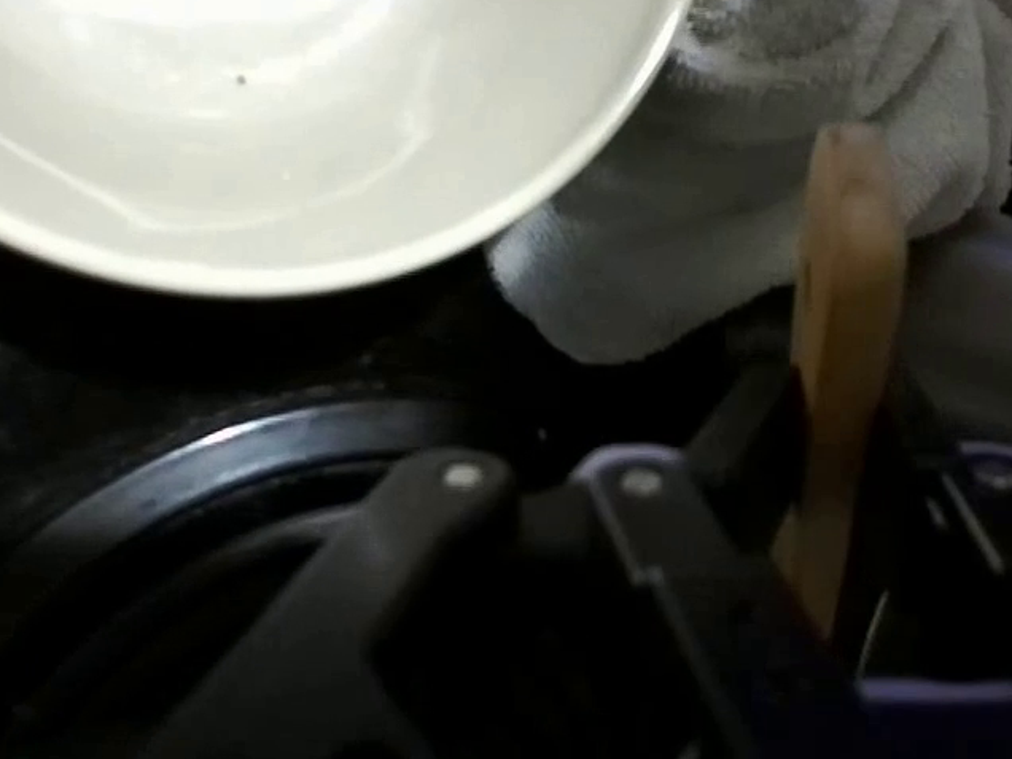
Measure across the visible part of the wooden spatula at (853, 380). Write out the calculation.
True size ≈ 1.1 cm
Opposite edges: (799, 375), (884, 384)
Size in pixels = √((884 − 799)² + (384 − 375)²) = 85 px
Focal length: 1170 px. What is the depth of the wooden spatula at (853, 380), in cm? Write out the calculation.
Depth = focal length × true size / size in pixels = 1170 × 1.1 / 85 = 15.1 cm
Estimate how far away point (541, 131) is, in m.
0.209
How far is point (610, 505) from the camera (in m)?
0.118
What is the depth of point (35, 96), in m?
0.217
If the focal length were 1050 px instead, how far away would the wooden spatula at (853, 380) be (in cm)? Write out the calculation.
Depth = focal length × true size / size in pixels = 1050 × 1.1 / 85 = 13.6 cm
